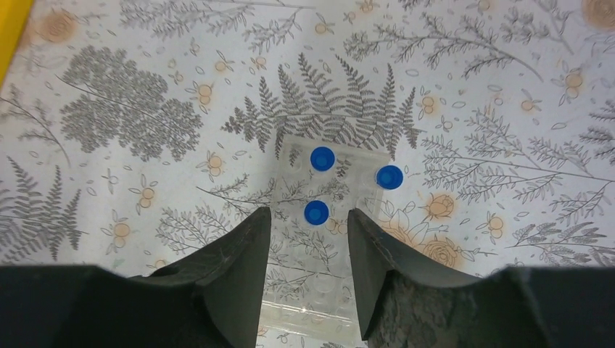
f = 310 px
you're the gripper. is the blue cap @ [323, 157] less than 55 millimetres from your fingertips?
Yes.
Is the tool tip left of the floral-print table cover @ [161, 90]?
No.
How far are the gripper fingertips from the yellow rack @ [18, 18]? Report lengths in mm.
308 millimetres.
